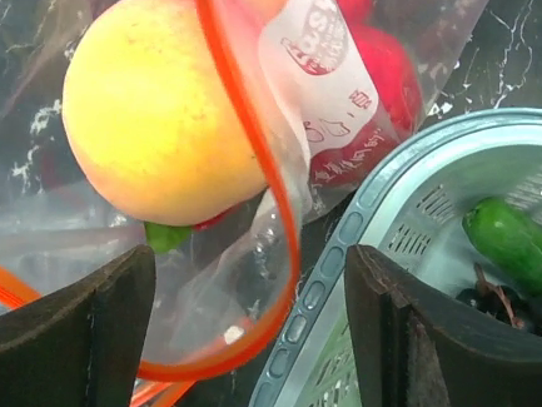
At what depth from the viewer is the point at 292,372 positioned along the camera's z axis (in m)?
0.184

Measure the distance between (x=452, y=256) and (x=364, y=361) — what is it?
233 millimetres

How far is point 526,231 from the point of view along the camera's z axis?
9.94 inches

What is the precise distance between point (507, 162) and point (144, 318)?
0.478 ft

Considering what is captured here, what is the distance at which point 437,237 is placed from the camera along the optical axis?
328mm

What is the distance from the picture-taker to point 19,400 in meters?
0.066

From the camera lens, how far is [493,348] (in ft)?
0.223

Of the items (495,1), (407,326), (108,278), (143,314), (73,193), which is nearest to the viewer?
(407,326)

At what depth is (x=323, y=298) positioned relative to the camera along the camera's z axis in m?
0.183

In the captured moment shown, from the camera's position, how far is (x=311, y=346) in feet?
0.600

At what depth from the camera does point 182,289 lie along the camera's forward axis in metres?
0.368

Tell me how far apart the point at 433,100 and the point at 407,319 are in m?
0.287

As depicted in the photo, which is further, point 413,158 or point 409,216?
point 409,216

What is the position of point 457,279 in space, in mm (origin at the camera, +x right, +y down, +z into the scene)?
(125, 51, 329)

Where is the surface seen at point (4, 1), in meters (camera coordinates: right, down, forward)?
(-0.261, -0.197, 0.479)

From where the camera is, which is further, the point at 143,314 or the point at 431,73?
the point at 431,73

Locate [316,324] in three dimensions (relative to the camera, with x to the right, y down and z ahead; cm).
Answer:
(1.7, 4.5, 18.3)

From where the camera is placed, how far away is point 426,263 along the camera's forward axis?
33.5 centimetres

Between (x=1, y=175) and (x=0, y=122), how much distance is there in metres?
0.052

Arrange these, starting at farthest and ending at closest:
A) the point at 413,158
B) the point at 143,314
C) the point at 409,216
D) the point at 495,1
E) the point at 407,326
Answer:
the point at 495,1, the point at 409,216, the point at 413,158, the point at 143,314, the point at 407,326

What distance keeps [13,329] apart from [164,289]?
290 mm

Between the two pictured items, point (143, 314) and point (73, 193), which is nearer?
point (143, 314)

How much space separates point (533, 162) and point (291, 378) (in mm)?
123
